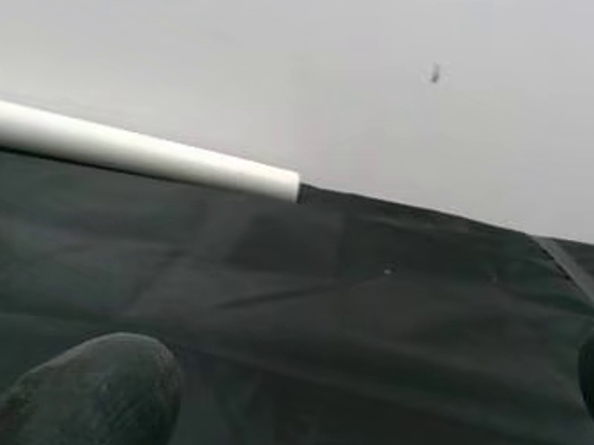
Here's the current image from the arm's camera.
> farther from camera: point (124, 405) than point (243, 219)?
Nope
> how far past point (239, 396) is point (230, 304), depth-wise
Approx. 90 millimeters
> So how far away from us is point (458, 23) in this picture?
Approx. 581 millimeters
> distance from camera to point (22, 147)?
Approx. 529 millimeters
